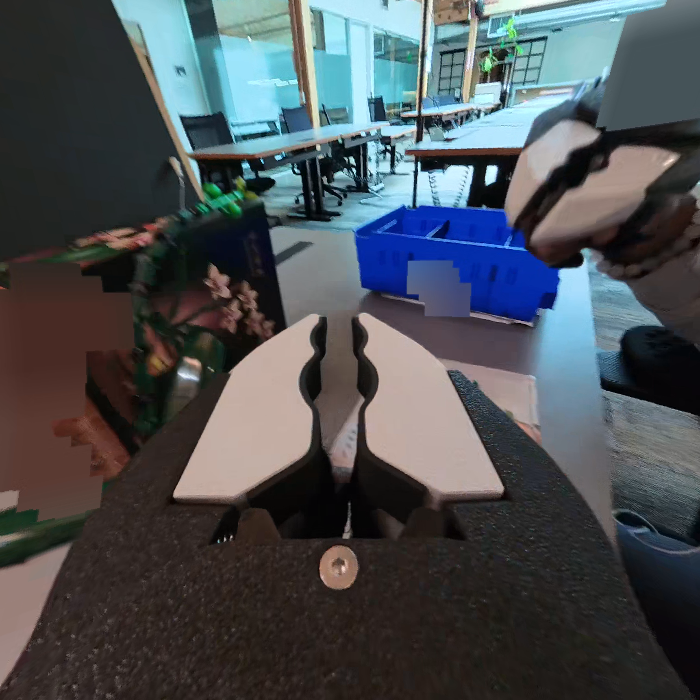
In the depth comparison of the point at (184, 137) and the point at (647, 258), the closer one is the point at (647, 258).
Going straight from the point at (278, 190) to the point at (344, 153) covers 1.37 m.
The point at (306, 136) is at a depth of 2.89 m.
